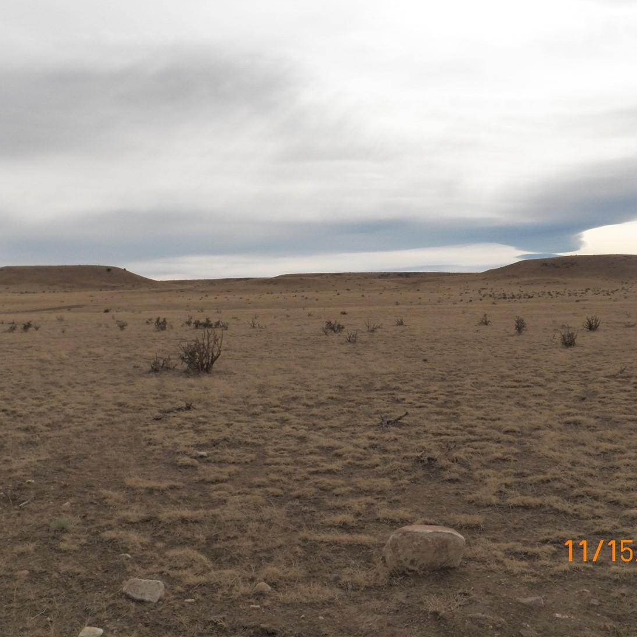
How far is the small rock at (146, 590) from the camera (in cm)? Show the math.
Opposite edges: (122, 588), (165, 592)
Actual size ≈ 22.2 cm
Size in the image = √((165 − 122)² + (592 − 588)²) = 43 px
Focal length ≈ 750 px
Distance from the camera = focal length × actual size ÷ size in the image = 750 × 22.2 ÷ 43 = 387.2 cm
